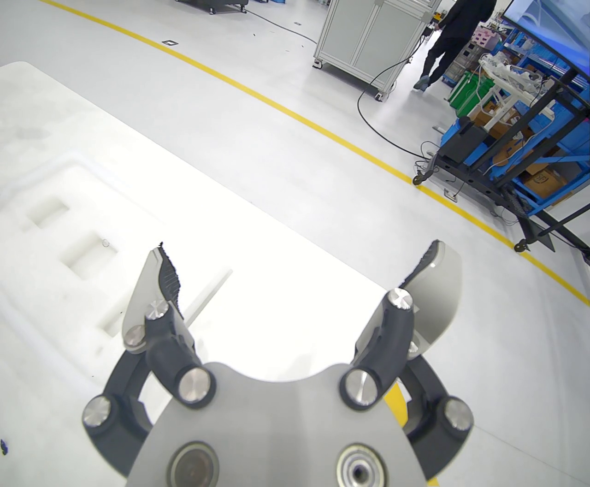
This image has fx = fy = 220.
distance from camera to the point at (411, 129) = 2274 millimeters
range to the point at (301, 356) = 289 millimeters
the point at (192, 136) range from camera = 1359 millimeters
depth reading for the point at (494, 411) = 931 millimeters
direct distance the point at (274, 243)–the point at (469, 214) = 2060 millimeters
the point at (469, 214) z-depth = 1714 millimeters
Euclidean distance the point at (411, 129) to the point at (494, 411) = 2434 millimeters
